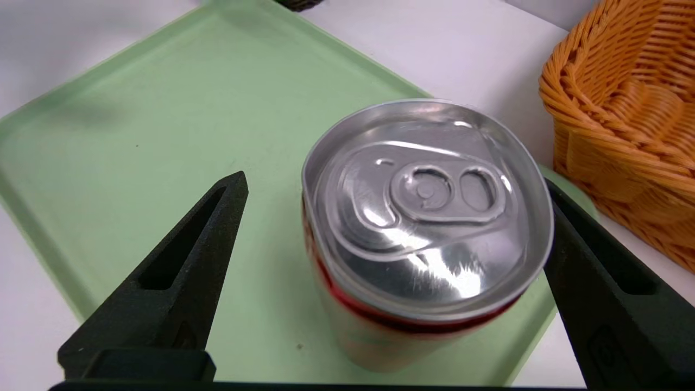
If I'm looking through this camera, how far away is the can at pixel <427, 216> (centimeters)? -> 7.3 cm
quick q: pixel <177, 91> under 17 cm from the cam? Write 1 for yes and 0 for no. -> 0
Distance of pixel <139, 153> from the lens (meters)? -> 0.267 m
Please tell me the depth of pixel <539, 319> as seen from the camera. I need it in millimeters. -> 202 mm
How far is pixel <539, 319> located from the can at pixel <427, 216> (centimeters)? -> 17.2 cm
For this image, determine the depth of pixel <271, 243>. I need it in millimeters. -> 229 mm
